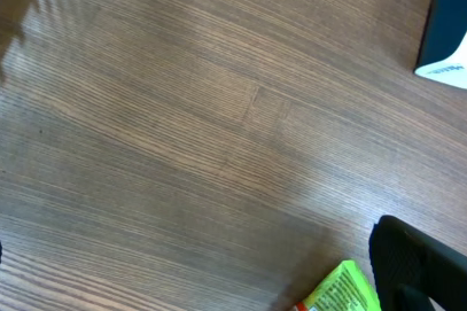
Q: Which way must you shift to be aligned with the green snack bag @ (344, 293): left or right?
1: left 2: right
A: 2
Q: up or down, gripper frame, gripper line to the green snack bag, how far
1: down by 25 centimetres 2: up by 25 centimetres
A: 1
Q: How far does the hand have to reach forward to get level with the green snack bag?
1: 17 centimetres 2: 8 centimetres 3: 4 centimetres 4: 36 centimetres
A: 1
